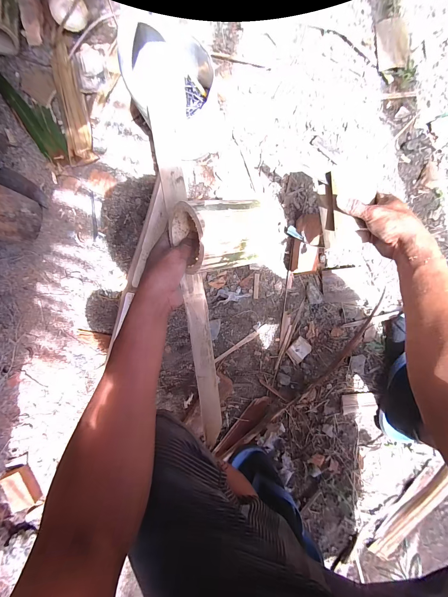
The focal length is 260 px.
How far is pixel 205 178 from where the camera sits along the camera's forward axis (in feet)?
1.957

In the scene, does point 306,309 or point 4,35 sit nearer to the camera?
point 306,309

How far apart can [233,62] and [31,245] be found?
0.651 m

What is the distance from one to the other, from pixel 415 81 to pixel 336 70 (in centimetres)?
16.8

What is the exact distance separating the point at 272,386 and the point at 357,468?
244 mm

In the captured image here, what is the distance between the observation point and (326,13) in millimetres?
593

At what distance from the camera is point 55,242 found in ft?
2.131

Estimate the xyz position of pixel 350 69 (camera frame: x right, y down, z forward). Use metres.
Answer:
(0.282, -0.507, 0.583)

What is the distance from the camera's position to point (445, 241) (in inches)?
21.98

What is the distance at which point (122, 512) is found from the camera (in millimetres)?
226

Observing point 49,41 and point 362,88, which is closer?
point 362,88

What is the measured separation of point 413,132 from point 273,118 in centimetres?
30.6

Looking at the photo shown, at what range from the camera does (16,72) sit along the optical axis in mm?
686

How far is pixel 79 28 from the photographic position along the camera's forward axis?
0.619 meters

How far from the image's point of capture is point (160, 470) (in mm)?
294

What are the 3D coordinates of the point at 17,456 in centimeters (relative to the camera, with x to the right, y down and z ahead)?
(-51.0, 39.1, 64.9)

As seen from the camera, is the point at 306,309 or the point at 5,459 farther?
the point at 5,459

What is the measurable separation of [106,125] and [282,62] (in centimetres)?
43.6

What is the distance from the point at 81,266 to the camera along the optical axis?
63.8 centimetres

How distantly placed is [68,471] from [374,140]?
77.2 centimetres

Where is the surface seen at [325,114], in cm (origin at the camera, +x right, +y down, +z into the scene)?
(22.8, -41.1, 58.7)
